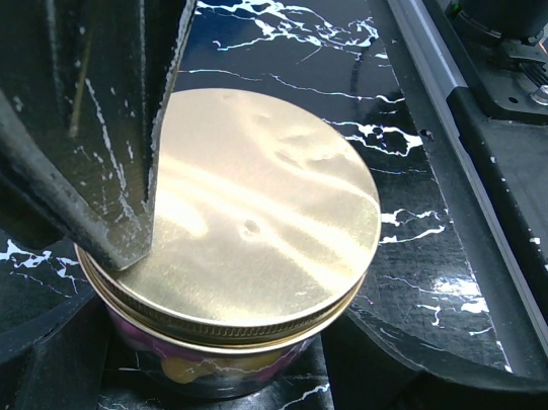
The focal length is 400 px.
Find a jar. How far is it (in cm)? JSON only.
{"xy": [267, 215], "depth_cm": 10.0}
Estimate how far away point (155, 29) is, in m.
0.065
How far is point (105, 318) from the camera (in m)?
0.136
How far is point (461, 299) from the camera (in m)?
0.177
